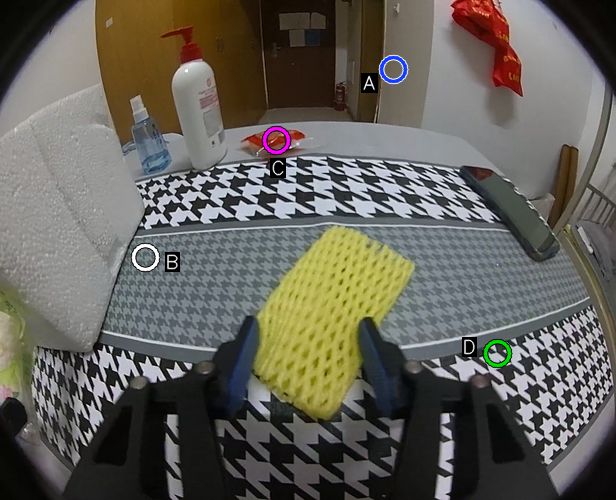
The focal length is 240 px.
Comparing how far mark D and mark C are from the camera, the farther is mark C.
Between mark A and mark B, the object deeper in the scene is mark A.
